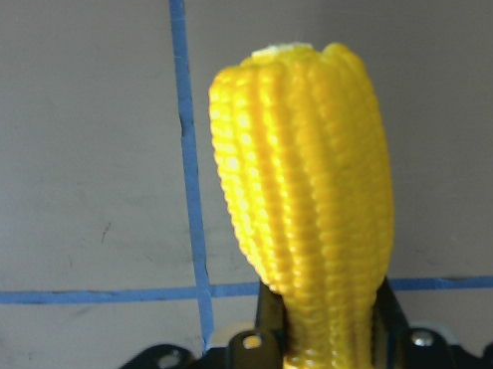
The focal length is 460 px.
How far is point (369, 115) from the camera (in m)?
0.13
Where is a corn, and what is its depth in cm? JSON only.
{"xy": [302, 160], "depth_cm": 12.0}
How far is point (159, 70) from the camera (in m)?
0.32
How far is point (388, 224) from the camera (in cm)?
14.1
